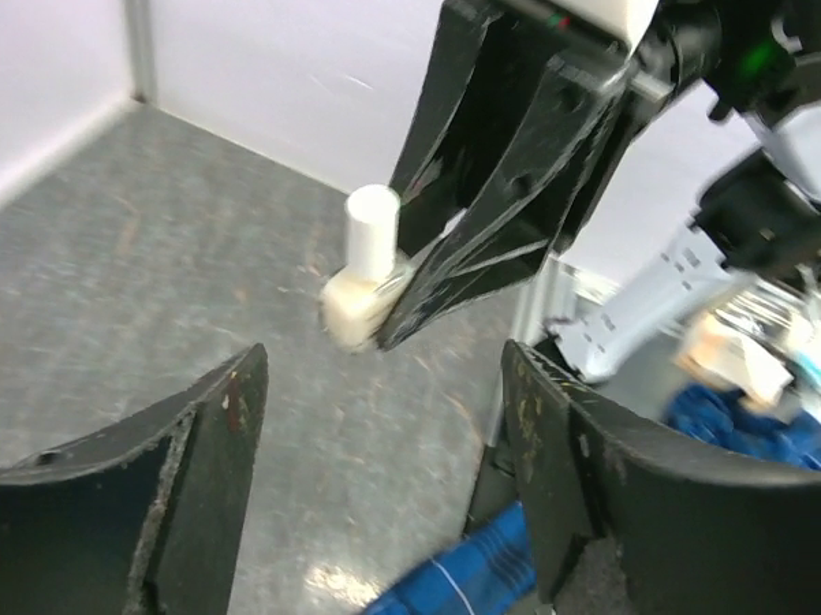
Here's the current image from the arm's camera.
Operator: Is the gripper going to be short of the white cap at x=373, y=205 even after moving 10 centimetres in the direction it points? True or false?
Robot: false
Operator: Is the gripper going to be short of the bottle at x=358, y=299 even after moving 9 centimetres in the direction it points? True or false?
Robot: false
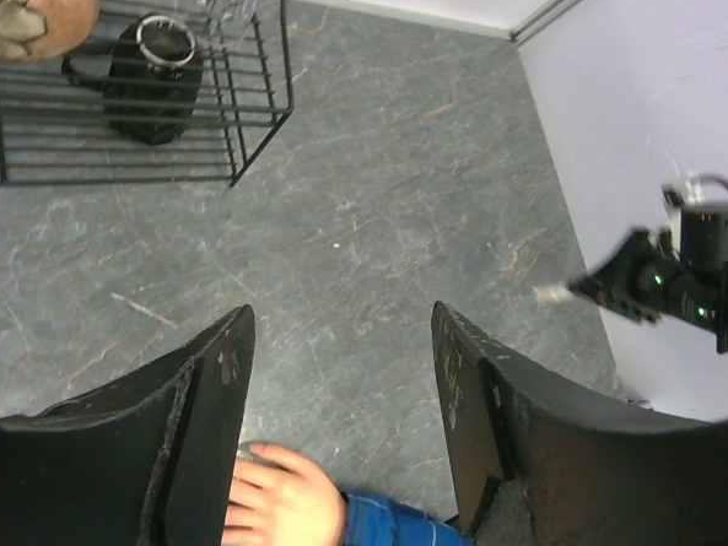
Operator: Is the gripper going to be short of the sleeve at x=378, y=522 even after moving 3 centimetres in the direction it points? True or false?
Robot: false
